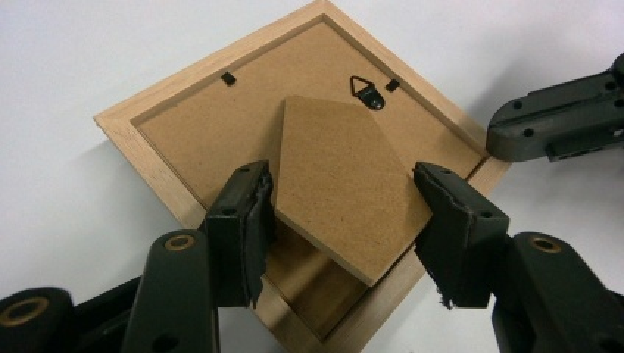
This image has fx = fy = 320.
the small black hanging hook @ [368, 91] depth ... 14.0 centimeters
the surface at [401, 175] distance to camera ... 8.8 centimeters
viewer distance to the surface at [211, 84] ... 12.9 centimeters
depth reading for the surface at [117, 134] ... 11.2 centimeters
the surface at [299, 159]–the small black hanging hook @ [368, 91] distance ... 6.7 centimeters
